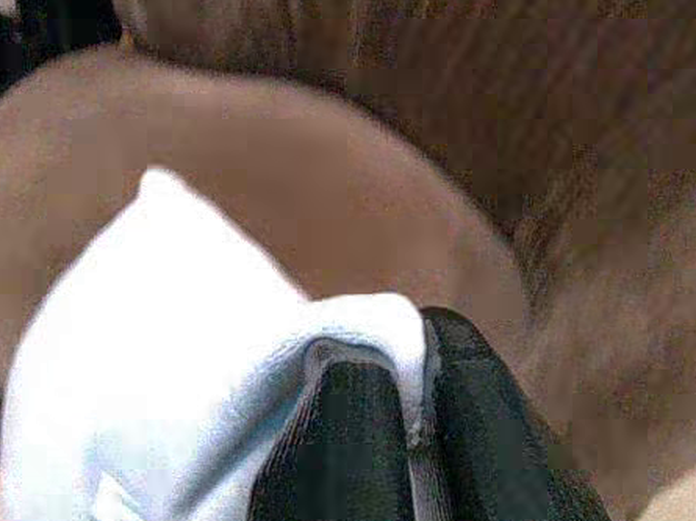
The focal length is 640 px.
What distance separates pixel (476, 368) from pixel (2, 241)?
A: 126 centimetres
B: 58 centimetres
B
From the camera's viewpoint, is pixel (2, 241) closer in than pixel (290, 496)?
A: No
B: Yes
A
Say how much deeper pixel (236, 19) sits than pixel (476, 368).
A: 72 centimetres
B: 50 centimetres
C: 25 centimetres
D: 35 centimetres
A
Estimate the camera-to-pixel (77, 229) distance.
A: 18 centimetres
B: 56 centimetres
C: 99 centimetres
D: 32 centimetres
B
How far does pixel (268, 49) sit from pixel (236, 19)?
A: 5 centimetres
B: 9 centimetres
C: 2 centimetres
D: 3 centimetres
A
